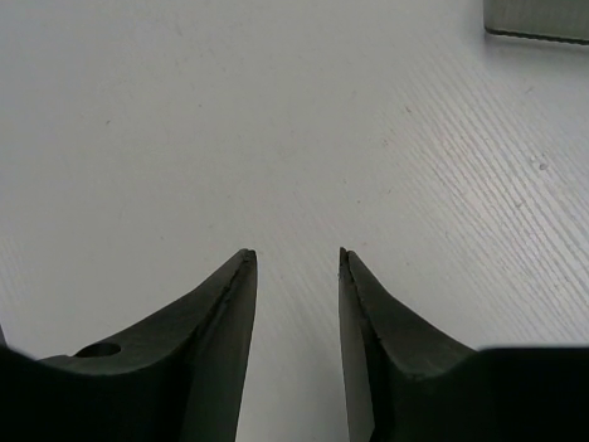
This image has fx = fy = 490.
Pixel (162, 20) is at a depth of 34.0 centimeters.
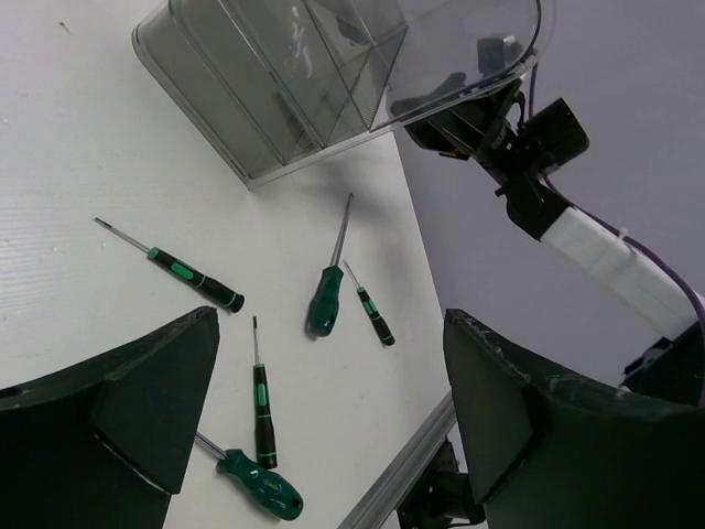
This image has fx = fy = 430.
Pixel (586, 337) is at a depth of 76.4 centimeters.
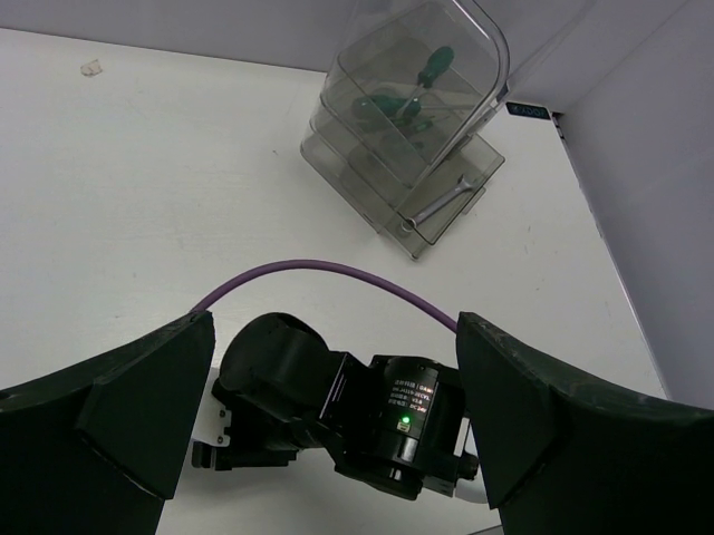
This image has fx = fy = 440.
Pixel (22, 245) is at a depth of 47.6 centimeters.
